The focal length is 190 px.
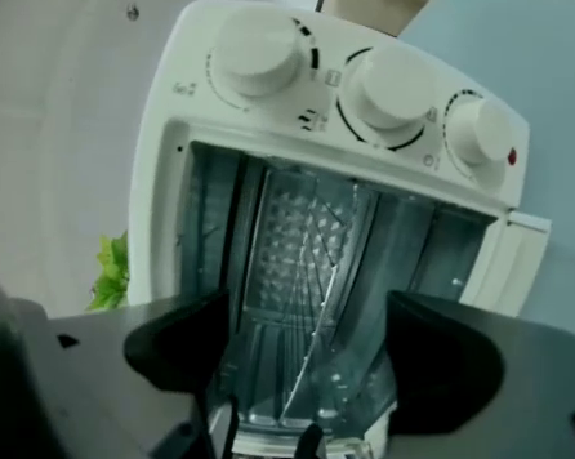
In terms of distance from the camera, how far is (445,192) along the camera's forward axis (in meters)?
0.089

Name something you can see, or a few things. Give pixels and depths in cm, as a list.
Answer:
- toaster oven (170, 183): 9.3 cm

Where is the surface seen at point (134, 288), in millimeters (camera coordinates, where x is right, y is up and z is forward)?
(-94, -39, 106)

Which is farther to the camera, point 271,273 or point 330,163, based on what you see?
point 271,273

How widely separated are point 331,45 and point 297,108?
37 mm

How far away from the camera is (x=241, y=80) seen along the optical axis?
63 mm

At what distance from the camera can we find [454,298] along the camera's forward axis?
5.63 inches

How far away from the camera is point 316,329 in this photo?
0.400 metres

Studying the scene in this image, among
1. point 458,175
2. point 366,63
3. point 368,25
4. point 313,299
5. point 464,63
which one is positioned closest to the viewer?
point 366,63

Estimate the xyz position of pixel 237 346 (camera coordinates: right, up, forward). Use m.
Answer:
(-0.091, -0.211, 0.335)

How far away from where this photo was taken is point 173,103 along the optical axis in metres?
0.075

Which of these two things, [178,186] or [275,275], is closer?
[178,186]

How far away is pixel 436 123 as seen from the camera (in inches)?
2.88

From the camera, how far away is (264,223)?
0.353m

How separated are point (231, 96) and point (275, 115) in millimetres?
23

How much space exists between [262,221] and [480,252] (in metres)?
0.310

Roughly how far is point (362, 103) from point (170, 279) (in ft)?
0.452

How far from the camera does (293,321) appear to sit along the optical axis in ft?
1.326
